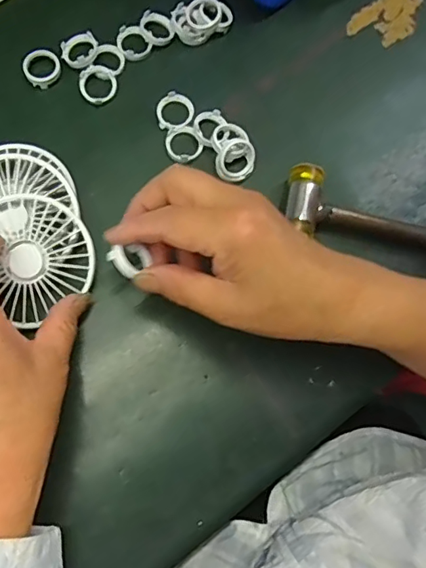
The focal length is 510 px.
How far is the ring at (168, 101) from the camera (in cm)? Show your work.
Edge pixels: (156, 110), (194, 110)
Real span ≈ 2.9 cm
Span in the image = 194 − 156 = 38 px
Distance from the camera = focal length × real span ÷ span in the image = 510 × 2.9 ÷ 38 = 38.9 cm
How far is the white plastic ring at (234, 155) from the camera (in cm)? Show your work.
Edge pixels: (235, 139), (235, 183)
Real span ≈ 3.2 cm
Span in the image = 183 − 139 = 44 px
Distance from the camera = focal length × real span ÷ span in the image = 510 × 3.2 ÷ 44 = 37.1 cm
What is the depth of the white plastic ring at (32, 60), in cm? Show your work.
Edge pixels: (41, 48), (41, 89)
Real span ≈ 3.1 cm
Span in the image = 89 − 48 = 41 px
Distance from the camera = focal length × real span ÷ span in the image = 510 × 3.1 ÷ 41 = 38.6 cm
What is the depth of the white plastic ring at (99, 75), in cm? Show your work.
Edge pixels: (98, 64), (98, 105)
Real span ≈ 3.1 cm
Span in the image = 105 − 64 = 41 px
Distance from the camera = focal length × real span ÷ span in the image = 510 × 3.1 ÷ 41 = 38.6 cm
